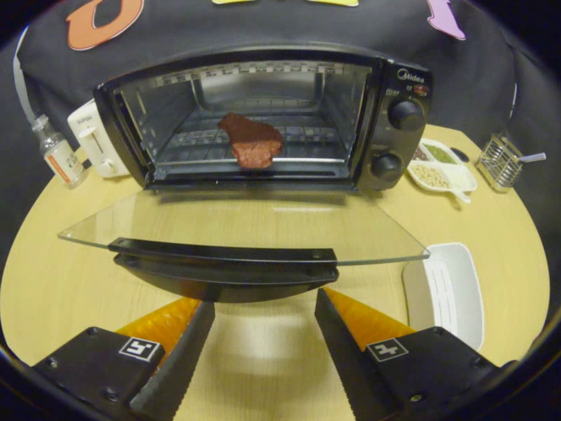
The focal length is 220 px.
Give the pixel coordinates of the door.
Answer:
(242,228)

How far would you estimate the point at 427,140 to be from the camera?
0.36m

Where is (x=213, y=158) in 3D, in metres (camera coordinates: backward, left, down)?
(-0.269, 0.086, -0.076)

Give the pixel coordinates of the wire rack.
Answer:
(193,139)

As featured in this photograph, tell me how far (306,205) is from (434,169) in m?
0.24

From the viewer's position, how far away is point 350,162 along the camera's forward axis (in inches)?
9.41

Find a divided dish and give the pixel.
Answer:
[441, 166]

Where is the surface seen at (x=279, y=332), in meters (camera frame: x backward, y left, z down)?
(-0.166, 0.000, 0.122)

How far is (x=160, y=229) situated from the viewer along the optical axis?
0.24 m

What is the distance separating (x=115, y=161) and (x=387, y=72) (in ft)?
1.30

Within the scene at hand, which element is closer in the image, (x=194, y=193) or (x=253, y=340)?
(x=253, y=340)

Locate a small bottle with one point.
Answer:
(58,152)

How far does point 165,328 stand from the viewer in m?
0.09

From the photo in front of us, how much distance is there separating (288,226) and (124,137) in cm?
23.2

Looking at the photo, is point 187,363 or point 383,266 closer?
point 187,363

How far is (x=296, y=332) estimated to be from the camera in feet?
0.55

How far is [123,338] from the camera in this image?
0.200ft

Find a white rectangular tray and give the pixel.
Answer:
[451,293]

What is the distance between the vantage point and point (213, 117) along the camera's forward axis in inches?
14.03

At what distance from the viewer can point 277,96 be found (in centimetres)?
36.3

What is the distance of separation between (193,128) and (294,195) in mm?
206

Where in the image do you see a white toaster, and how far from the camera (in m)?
(96, 141), 0.239 m

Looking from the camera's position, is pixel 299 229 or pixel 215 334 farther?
pixel 299 229
